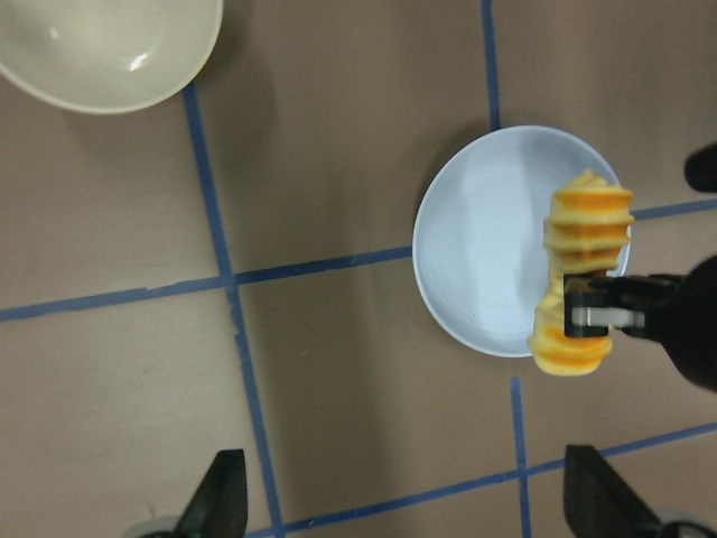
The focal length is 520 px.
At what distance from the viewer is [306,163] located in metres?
0.42

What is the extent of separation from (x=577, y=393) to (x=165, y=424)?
38.4 cm

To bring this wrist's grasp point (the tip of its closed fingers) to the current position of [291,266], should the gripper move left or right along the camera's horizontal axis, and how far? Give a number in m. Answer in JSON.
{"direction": "left", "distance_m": 0.071}

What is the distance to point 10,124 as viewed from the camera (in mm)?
375

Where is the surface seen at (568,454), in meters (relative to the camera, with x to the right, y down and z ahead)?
(0.057, 0.051, 0.143)

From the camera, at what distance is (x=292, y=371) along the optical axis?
0.45 meters

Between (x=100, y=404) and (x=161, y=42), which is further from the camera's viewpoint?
(x=100, y=404)

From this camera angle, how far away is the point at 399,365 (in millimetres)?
468

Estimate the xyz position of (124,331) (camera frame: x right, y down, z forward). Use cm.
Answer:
(-19.0, 4.8, 41.6)

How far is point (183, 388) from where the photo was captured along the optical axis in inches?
17.07

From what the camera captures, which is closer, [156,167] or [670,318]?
[670,318]

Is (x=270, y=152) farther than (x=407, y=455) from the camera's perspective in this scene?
No

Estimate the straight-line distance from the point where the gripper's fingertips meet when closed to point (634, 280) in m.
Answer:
0.19

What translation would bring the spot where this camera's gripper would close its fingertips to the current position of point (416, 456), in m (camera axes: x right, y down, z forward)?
(0.039, 0.117, 0.327)

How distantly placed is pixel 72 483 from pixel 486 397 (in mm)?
368

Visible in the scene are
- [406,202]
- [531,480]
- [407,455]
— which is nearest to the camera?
[406,202]

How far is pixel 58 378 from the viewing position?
0.41 metres

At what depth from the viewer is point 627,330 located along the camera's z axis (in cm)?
27.5

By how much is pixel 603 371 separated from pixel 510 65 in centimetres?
30.3

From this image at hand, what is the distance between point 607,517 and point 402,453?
0.38 m

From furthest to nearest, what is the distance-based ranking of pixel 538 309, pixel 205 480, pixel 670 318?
pixel 538 309 → pixel 670 318 → pixel 205 480

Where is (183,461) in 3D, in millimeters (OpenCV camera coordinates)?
(-153, 163, 445)

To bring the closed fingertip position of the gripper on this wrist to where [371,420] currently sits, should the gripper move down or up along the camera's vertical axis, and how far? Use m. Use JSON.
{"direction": "down", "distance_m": 0.079}

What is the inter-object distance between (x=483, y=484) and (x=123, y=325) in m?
0.36

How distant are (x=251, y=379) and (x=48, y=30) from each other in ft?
0.97

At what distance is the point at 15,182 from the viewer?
0.38m

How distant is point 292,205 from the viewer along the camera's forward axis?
42.5cm
